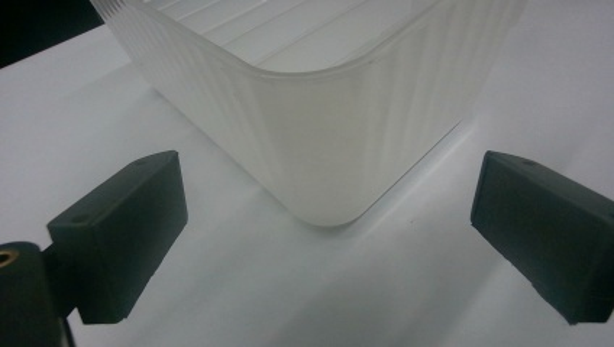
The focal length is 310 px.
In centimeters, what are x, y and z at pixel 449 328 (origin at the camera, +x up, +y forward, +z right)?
(-5.7, 11.4, 5.3)

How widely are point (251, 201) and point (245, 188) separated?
0.01 m

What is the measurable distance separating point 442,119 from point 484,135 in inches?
1.87

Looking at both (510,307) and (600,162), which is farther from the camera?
(600,162)

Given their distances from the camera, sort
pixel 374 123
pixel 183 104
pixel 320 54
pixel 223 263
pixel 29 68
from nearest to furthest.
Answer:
pixel 374 123 < pixel 223 263 < pixel 183 104 < pixel 320 54 < pixel 29 68

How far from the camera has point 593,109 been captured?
0.18m

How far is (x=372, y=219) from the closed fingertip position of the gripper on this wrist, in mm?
44

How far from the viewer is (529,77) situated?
20.1cm

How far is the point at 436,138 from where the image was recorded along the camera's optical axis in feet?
0.51

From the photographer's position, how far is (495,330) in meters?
0.11

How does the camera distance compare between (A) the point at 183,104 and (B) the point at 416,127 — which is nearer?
(B) the point at 416,127

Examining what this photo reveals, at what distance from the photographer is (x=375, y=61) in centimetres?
7.4

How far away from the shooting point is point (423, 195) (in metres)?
0.15

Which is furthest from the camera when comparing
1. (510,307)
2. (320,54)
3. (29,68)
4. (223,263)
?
(29,68)

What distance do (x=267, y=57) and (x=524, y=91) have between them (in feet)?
0.60

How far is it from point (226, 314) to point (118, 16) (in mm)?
160

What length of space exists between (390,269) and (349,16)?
0.24 metres

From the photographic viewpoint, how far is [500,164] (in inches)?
2.87

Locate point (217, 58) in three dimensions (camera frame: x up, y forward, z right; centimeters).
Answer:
(3.0, 8.3, -2.3)

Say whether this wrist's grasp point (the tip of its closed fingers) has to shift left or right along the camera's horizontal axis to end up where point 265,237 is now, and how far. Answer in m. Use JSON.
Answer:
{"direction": "left", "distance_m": 0.030}

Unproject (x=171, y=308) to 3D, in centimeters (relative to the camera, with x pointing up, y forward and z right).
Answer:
(-5.8, 13.2, -5.7)

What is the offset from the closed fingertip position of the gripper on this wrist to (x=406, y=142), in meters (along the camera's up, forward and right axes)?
(0.019, 0.013, 0.029)

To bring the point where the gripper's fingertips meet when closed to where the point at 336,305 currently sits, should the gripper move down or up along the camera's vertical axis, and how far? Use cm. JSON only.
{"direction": "down", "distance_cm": 4.6}

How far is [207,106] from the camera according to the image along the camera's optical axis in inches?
5.47

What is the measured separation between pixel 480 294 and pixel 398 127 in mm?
72

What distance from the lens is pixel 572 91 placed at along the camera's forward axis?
18.8cm

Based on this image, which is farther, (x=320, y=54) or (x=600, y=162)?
(x=320, y=54)
